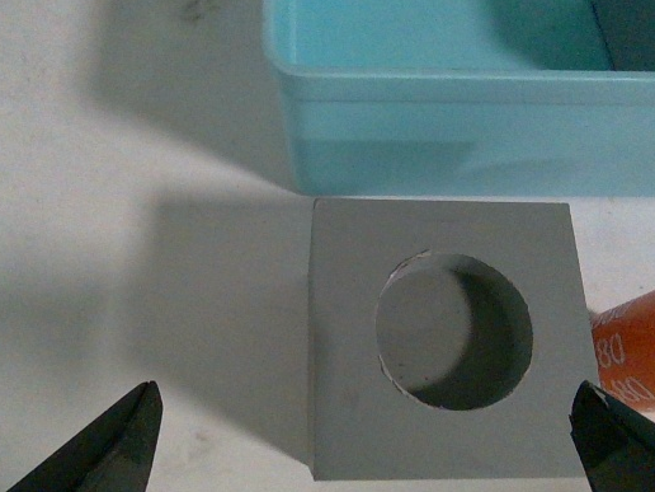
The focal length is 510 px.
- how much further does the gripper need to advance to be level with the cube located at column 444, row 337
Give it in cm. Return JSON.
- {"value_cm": 6.0}
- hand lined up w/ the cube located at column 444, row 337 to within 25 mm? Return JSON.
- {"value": false}
